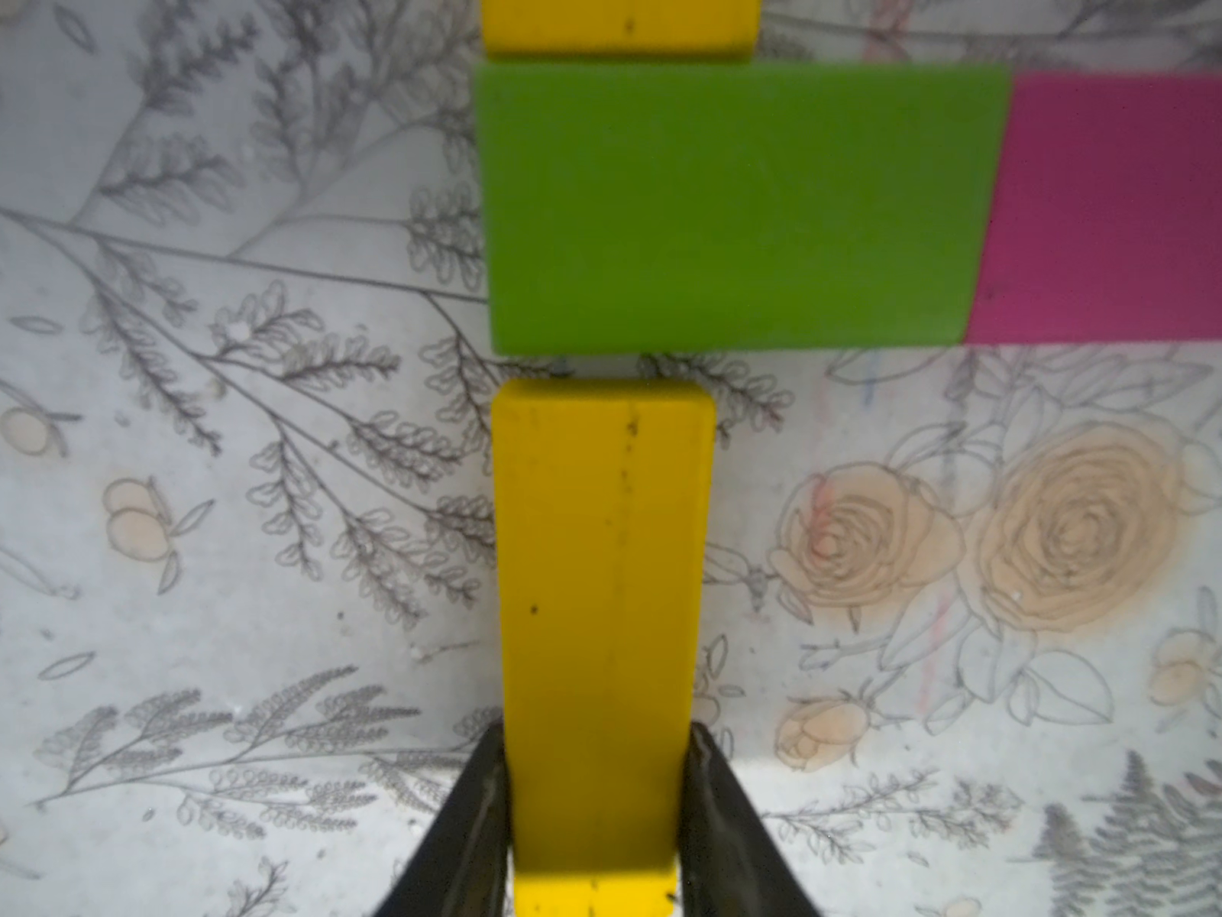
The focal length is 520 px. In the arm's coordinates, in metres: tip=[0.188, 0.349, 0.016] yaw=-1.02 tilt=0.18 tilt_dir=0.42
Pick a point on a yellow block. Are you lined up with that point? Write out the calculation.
Yellow block: pixel (603, 556)
Where the gripper would land: (598, 751)
Gap right in the picture ≈ 0.000 m
Gap up in the picture ≈ 0.042 m
Picture right, in the arm's axes = (cos(yaw), sin(yaw)) = (cos(-1.02), sin(-1.02)) = (0.523, -0.852)
Picture up, in the arm's axes = (-sin(yaw), cos(yaw)) = (0.852, 0.523)
Move = gap right · picture right + gap up · picture up = 0.000 · (0.523, -0.852) + 0.042 · (0.852, 0.523) = (0.036, 0.022) m
New position = tip + move = (0.188, 0.349) + (0.036, 0.022) = (0.224, 0.371) m
Distance to move = √(0.036² + 0.022²) = 0.042 m
Lined up (within 0.02 m)? 0.042 ≥ 0.02, so no
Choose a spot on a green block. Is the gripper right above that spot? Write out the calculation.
Green block: pixel (735, 207)
Where the gripper would land: (598, 751)
Gap right in the picture ≈ 0.016 m
Gap up in the picture ≈ 0.085 m
Picture right, in the arm's axes = (cos(yaw), sin(yaw)) = (cos(-1.02), sin(-1.02)) = (0.523, -0.852)
Picture up, in the arm's axes = (-sin(yaw), cos(yaw)) = (0.852, 0.523)
Move = gap right · picture right + gap up · picture up = 0.016 · (0.523, -0.852) + 0.085 · (0.852, 0.523) = (0.081, 0.031) m
New position = tip + move = (0.188, 0.349) + (0.081, 0.031) = (0.269, 0.380) m
Distance to move = √(0.081² + 0.031²) = 0.087 m
Lined up (within 0.02 m)? 0.087 ≥ 0.02, so no
